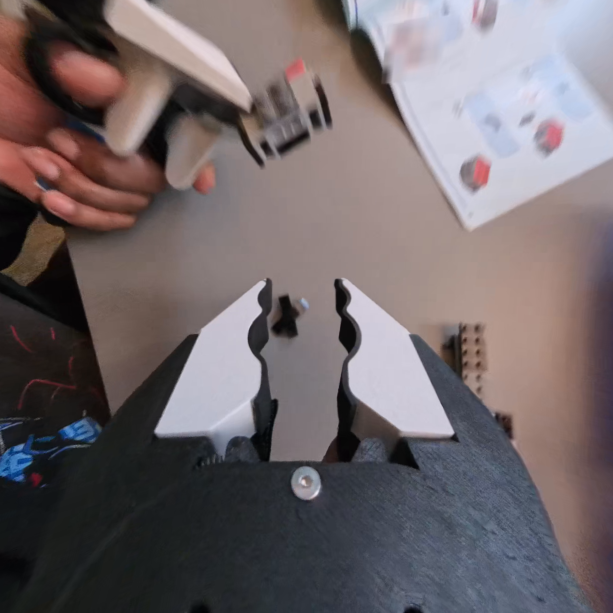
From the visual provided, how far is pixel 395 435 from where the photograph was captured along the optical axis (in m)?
0.064

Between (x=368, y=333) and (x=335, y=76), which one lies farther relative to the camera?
(x=335, y=76)

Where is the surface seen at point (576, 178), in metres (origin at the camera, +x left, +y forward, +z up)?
(-0.200, 0.191, 0.095)

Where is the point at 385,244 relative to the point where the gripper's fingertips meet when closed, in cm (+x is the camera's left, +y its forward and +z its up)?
(-6.2, 4.5, 3.3)

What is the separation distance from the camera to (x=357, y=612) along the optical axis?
3.7 cm

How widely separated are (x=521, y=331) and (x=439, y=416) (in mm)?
169

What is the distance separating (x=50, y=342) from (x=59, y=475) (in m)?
0.109

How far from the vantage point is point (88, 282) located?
0.213m

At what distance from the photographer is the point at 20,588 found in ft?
0.559

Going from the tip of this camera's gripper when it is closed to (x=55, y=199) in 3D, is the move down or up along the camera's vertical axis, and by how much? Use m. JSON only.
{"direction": "up", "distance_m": 0.047}

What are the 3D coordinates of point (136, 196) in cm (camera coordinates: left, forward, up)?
(11.4, 17.2, 7.4)

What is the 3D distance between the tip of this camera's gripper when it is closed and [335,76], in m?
0.184

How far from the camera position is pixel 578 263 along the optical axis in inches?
7.34

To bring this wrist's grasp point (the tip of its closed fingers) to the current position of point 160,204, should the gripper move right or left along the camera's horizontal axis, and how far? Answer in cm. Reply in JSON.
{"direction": "left", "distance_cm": 12.0}

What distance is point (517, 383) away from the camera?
0.601 ft

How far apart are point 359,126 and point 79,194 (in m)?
0.200

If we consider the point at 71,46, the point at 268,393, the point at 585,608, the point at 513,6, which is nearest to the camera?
the point at 585,608

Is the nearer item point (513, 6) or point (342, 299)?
point (342, 299)

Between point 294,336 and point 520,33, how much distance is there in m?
0.286

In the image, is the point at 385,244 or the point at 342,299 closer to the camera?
the point at 342,299

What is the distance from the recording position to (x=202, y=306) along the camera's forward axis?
0.672 feet

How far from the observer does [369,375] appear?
7.9cm

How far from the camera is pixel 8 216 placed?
0.660 feet

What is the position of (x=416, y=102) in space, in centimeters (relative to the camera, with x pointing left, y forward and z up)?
(-8.5, 19.9, 15.8)

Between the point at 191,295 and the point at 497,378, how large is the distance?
0.781ft

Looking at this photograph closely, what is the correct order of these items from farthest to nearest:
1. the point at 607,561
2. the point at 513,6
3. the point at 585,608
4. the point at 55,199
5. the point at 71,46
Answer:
the point at 513,6, the point at 607,561, the point at 55,199, the point at 71,46, the point at 585,608

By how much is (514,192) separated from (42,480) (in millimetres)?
421
